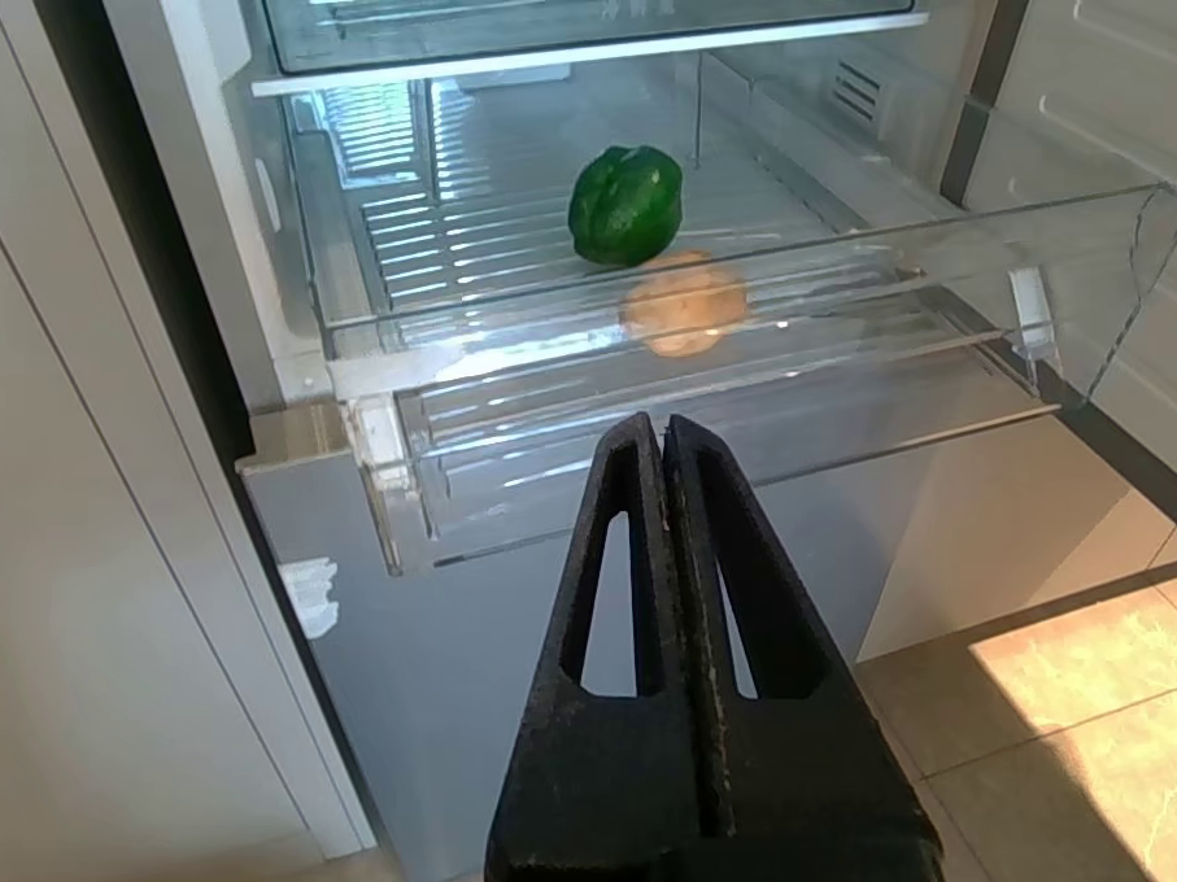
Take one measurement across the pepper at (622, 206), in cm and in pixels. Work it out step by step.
True size ≈ 8.2 cm
Edge pixels: (569, 206), (681, 206)
Size in pixels = 681 − 569 = 112 px
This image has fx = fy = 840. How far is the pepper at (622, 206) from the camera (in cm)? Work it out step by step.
Depth = focal length × true size ÷ size in pixels = 840 × 8.2 ÷ 112 = 61.5 cm
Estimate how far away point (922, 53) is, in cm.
60.6
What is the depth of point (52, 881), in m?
0.954
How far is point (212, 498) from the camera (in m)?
0.675
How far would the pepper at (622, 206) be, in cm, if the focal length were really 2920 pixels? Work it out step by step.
Depth = focal length × true size ÷ size in pixels = 2920 × 8.2 ÷ 112 = 213.8 cm
